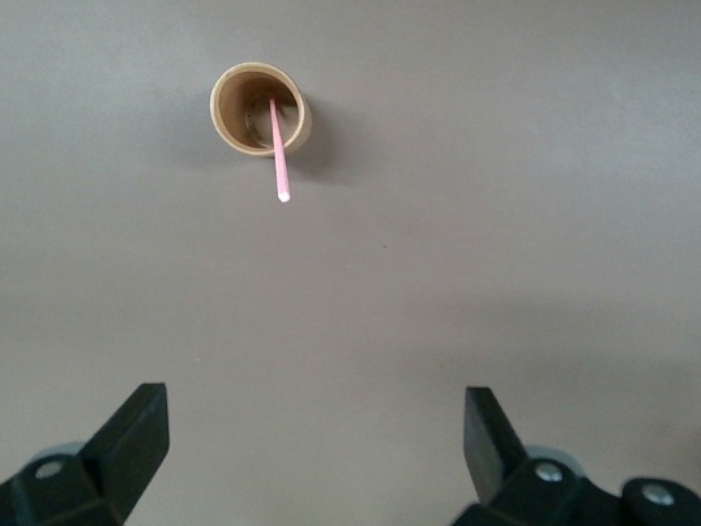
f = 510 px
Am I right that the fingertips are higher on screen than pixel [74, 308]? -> No.
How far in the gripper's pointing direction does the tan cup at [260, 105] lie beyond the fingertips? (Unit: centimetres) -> Approximately 39.7 centimetres.
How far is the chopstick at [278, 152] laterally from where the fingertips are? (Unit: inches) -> Left by 2.0 inches.
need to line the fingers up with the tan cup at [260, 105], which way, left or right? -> Left.
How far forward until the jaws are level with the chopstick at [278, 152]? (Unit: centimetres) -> Approximately 26.8 centimetres.
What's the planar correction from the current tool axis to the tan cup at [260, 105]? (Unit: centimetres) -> Left by 8.6 centimetres, then up by 13.3 centimetres.
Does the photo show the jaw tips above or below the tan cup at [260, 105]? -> Below.
